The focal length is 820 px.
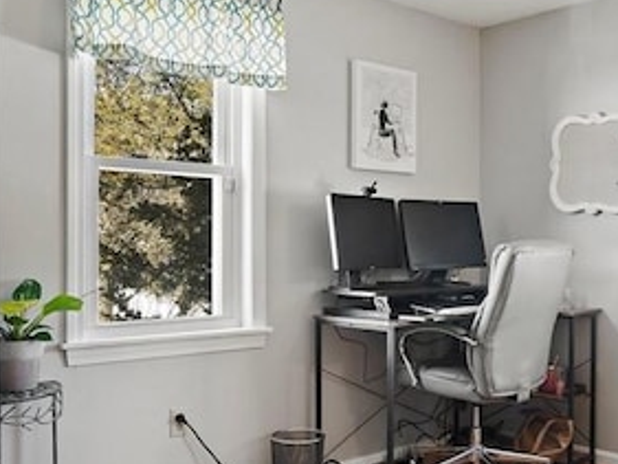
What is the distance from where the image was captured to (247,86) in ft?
12.1

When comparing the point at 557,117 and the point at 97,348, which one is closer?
the point at 97,348

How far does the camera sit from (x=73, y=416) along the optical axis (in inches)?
126

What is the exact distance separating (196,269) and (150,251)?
23 cm

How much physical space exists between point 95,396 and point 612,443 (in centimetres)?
248

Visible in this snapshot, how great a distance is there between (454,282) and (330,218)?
36.2 inches

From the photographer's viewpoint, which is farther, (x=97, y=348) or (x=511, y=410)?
(x=511, y=410)

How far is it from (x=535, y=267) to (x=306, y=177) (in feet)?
3.80

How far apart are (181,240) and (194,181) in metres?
0.26

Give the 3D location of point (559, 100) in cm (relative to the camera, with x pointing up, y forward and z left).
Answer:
(70, 426, -133)

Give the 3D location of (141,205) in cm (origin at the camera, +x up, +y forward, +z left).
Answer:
(10, 348, 67)

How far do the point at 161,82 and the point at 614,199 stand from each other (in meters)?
2.22

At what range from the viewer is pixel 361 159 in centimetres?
409

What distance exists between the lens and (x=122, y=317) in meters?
3.41

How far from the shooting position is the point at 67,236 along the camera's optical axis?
10.5 ft

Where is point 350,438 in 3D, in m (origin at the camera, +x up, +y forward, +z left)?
(-1.02, 4.04, -0.21)

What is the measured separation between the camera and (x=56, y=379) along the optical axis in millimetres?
3168

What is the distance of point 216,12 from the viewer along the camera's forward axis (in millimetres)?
3517

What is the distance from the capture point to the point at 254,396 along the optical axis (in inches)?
146

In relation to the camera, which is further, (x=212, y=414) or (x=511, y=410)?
(x=511, y=410)

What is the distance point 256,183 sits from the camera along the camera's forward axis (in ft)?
12.2
